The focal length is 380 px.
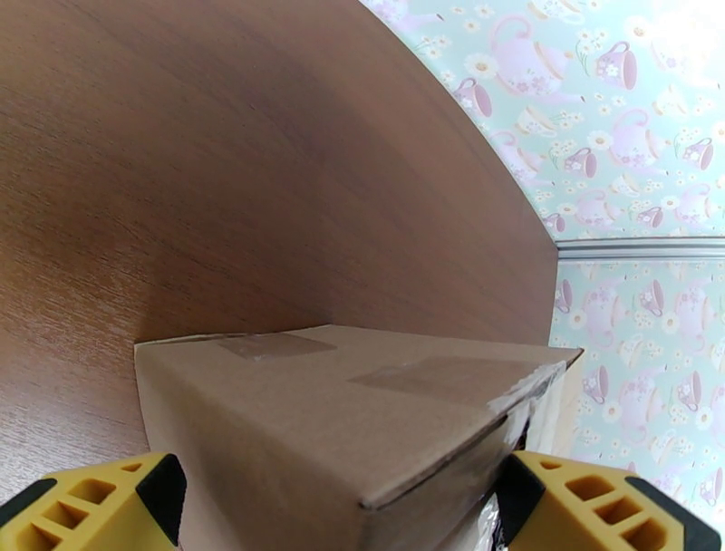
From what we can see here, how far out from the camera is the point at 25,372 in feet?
0.421

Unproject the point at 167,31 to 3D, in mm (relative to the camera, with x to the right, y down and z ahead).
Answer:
(-105, -151, 168)

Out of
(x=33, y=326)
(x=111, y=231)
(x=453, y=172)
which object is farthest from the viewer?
(x=453, y=172)

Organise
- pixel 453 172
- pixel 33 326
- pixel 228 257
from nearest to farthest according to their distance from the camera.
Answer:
pixel 33 326 < pixel 228 257 < pixel 453 172

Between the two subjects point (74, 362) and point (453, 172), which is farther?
point (453, 172)

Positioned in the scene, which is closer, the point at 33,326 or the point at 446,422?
the point at 446,422

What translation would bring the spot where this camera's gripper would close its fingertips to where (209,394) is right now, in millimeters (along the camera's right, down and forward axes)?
(-40, -18, 9)

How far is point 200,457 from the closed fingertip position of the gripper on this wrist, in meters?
0.046

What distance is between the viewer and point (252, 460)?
7.6 centimetres

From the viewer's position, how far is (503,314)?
0.441m

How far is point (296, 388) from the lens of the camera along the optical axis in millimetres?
107

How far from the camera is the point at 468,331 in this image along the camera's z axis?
1.247 feet

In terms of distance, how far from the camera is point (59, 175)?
13.9 centimetres

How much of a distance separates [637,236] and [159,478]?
760 mm

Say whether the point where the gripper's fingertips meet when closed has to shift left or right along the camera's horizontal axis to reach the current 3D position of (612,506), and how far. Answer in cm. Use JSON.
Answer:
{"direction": "right", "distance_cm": 5.7}

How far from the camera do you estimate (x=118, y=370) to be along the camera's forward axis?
0.163 m

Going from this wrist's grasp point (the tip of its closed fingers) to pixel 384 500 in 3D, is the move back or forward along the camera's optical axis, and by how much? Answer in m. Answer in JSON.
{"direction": "back", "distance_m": 0.039}

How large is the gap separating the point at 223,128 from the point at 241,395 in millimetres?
163

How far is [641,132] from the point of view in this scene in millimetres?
329

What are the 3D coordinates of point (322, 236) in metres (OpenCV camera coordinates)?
(-0.014, -0.032, 0.251)

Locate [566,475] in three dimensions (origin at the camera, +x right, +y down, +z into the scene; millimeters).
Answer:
(54, 46, 71)

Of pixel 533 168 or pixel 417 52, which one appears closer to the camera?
pixel 417 52

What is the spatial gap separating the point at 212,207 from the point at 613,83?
1.389 ft

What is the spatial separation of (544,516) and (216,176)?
0.211 metres

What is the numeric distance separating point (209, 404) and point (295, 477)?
4.1 cm

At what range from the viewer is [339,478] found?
0.185 ft

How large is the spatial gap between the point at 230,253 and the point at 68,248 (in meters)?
0.092
